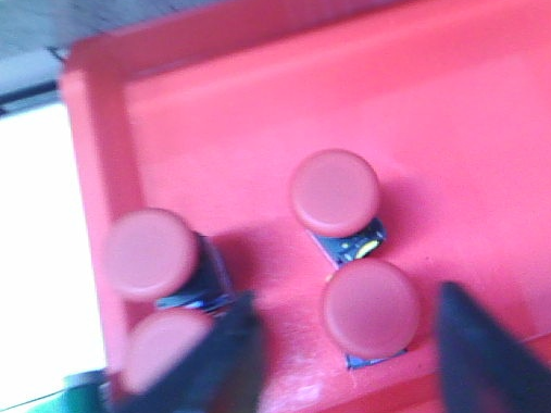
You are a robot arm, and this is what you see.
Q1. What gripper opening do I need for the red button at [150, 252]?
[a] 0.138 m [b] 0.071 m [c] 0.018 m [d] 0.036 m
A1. [d] 0.036 m

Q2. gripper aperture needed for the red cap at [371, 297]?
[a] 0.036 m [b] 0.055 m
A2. [a] 0.036 m

